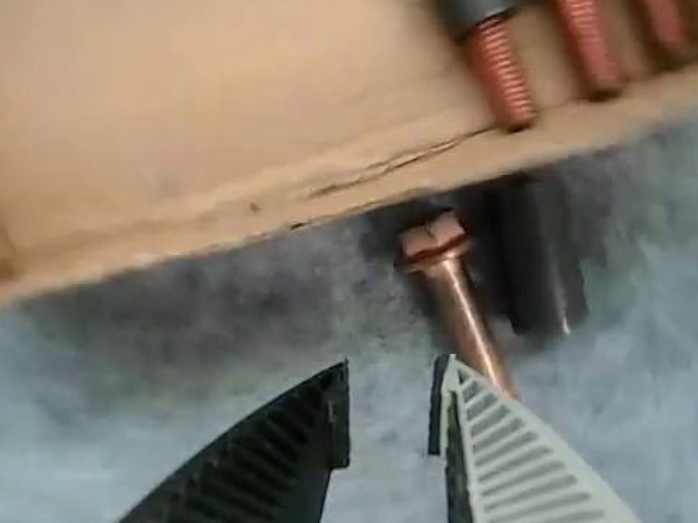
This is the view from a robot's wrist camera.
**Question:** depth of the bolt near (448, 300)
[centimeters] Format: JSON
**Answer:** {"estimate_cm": 14.6}

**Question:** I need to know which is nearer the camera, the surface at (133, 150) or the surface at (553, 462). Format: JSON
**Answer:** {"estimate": "surface at (553, 462)"}

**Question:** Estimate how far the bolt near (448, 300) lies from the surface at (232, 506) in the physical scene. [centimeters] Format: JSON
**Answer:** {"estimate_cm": 7.2}

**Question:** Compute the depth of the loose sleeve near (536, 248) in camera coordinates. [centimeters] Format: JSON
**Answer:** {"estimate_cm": 14.1}

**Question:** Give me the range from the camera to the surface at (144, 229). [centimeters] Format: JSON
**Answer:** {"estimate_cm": 15.3}

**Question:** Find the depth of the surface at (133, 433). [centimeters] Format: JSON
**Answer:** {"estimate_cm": 16.0}

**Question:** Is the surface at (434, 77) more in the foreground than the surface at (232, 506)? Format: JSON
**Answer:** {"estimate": false}

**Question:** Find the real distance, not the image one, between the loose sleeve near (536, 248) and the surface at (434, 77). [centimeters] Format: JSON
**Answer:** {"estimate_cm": 4.5}

